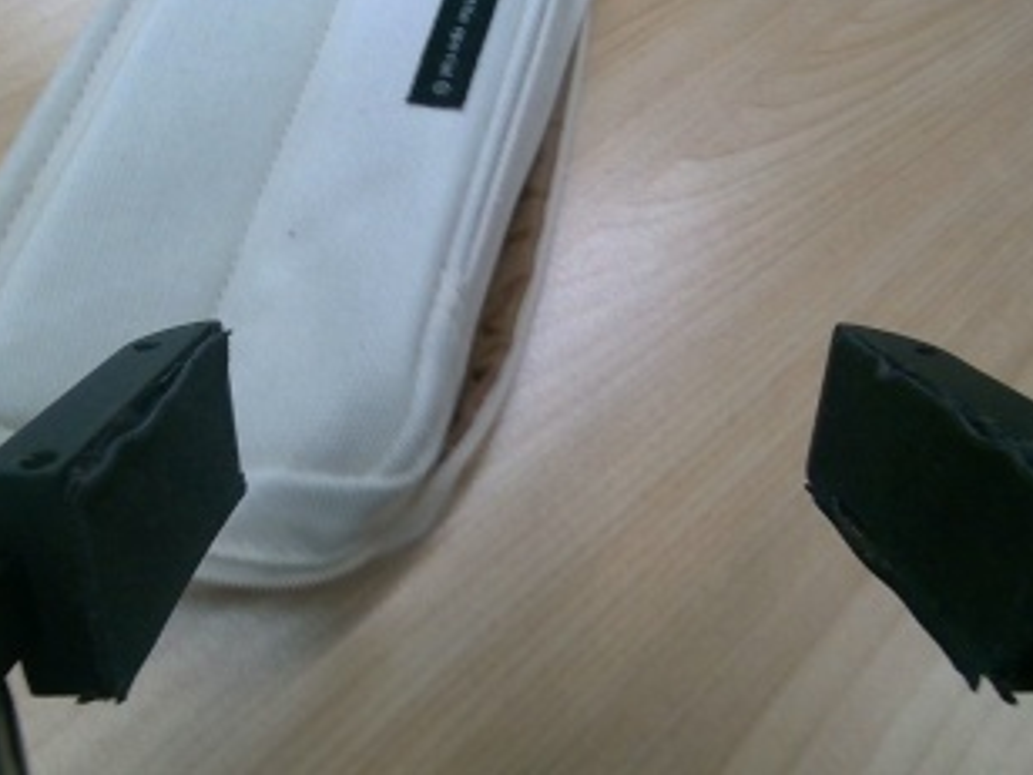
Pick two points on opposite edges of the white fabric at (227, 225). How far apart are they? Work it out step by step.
True size ~ 12.7 cm
Opposite edges: (6, 162), (480, 297)
Size in the image = sqrt((480 - 6)**2 + (297 - 162)**2) = 493 px
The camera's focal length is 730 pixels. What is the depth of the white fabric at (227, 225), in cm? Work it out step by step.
Distance from the camera = focal length * true size / size in the image = 730 * 12.7 / 493 = 18.8 cm
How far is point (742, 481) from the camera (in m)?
0.17
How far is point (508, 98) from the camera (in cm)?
19.3
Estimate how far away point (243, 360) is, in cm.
17.1
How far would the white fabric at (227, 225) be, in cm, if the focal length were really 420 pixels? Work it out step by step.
Distance from the camera = focal length * true size / size in the image = 420 * 12.7 / 493 = 10.8 cm
